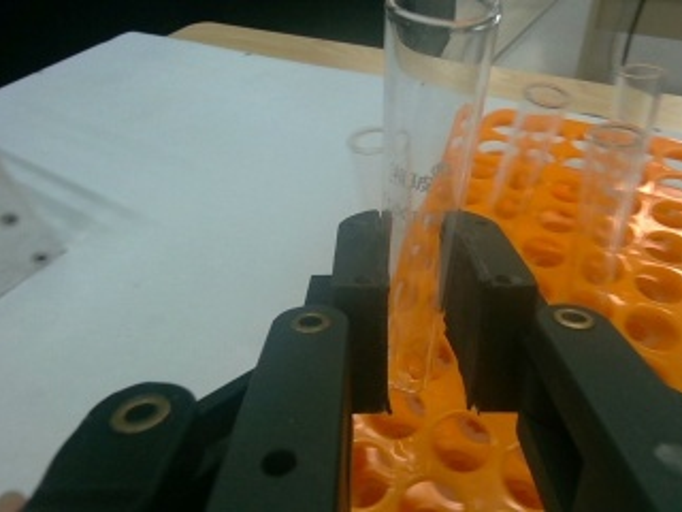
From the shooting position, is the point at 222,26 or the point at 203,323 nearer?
the point at 203,323

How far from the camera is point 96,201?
34.4 centimetres

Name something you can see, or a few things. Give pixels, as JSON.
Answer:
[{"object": "clear glass test tube", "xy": [431, 137]}]

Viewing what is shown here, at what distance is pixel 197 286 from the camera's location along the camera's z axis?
0.888ft

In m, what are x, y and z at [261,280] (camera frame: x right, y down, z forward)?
(-0.045, 0.014, 0.267)

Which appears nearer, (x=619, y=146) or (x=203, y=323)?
(x=619, y=146)

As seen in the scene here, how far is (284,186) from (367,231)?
242 millimetres

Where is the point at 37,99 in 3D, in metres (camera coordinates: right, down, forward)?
(-0.298, -0.155, 0.481)

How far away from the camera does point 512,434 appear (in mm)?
138

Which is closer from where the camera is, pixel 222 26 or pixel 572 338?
pixel 572 338

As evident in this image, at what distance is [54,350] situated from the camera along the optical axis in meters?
0.252

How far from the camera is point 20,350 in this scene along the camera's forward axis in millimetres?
255

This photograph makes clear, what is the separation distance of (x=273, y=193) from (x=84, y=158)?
177 millimetres

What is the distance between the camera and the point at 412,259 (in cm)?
8.3

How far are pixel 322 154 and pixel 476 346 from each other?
290 mm

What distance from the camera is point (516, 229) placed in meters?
0.199

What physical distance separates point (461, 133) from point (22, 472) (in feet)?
0.769

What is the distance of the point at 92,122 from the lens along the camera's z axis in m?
0.432
